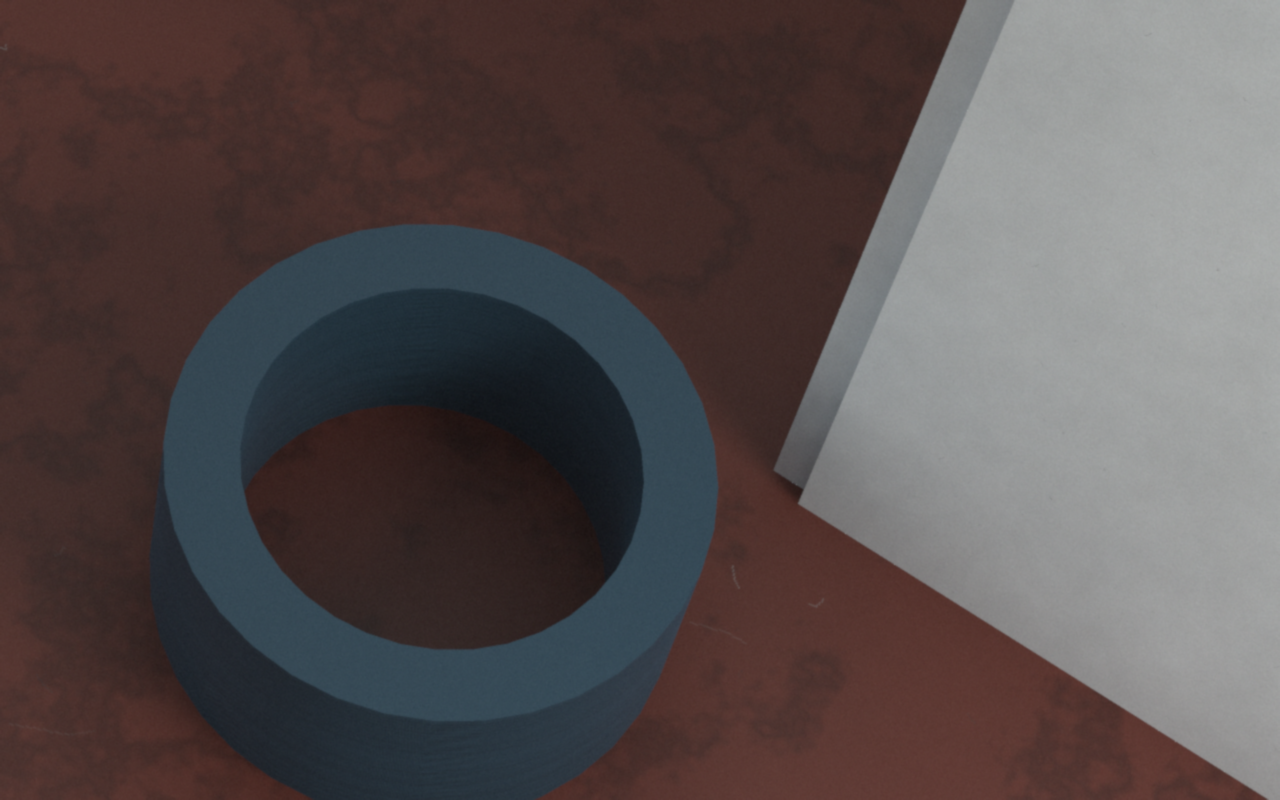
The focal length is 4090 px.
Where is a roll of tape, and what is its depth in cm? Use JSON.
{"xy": [494, 366], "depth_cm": 80.6}
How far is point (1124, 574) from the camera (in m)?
0.781
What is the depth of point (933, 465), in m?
0.789
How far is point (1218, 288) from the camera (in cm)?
69.6
